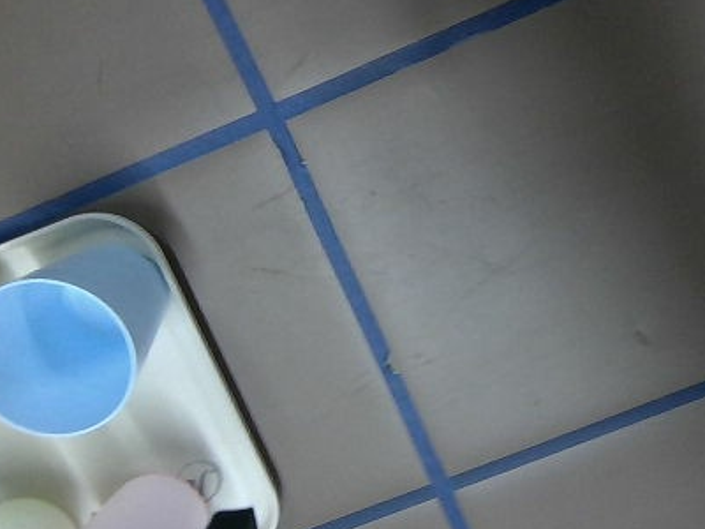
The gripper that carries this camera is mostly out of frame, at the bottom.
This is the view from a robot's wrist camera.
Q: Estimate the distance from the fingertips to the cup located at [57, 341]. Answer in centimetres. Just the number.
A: 31.7
